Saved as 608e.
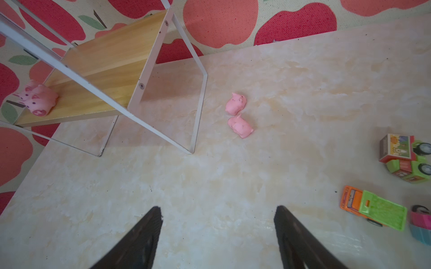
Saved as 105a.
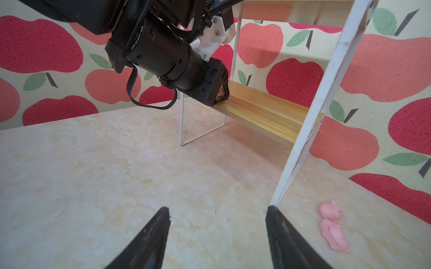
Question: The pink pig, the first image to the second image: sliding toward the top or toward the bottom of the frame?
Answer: toward the bottom

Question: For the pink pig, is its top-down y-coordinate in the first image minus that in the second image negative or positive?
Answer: negative

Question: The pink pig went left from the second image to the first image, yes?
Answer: yes

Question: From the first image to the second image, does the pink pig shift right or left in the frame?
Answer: right

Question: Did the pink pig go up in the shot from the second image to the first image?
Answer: yes

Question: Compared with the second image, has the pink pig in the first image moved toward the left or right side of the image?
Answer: left

